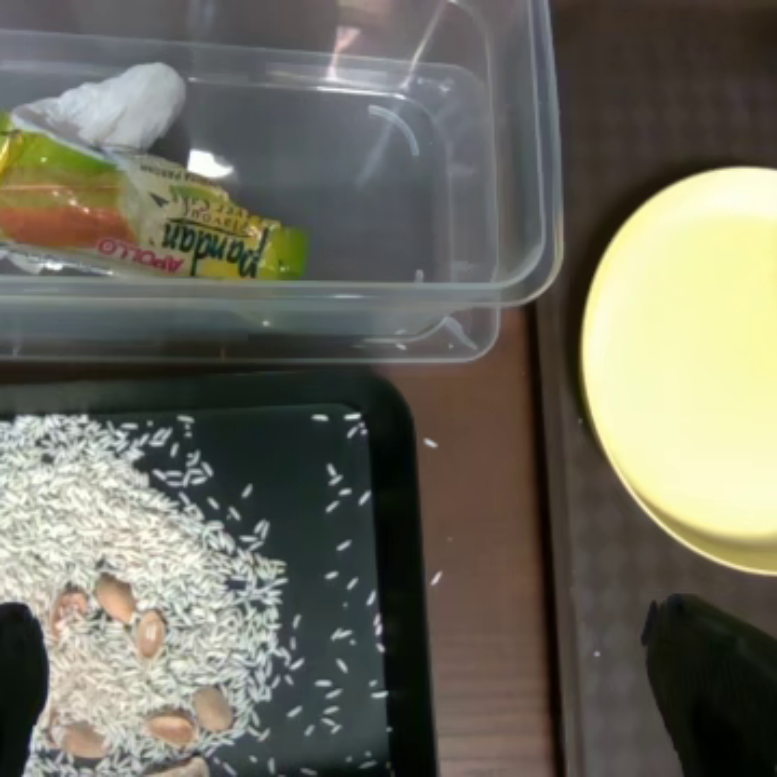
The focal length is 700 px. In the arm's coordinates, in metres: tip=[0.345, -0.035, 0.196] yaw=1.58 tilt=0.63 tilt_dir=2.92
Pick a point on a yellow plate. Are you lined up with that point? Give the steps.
Yellow plate: pixel (762, 316)
Going straight down, the gripper lands at: (257, 542)
Error right in the picture: about 0.241 m
Error up in the picture: about 0.107 m
Picture right, in the arm's axes = (cos(yaw), sin(yaw)) = (cos(1.58), sin(1.58)) = (-0.009, 1.000)
Picture up, in the arm's axes = (-sin(yaw), cos(yaw)) = (-1.000, -0.009)
Move = error right * picture right + error up * picture up = 0.241 * (-0.009, 1.000) + 0.107 * (-1.000, -0.009) = (-0.109, 0.240) m
Target = tip + move = (0.345, -0.035) + (-0.109, 0.240) = (0.236, 0.205) m
Length of the move = sqrt((-0.109)^2 + 0.240^2) = 0.264 m
Lined up (within 0.02 m)? 0.264 >= 0.02, so no
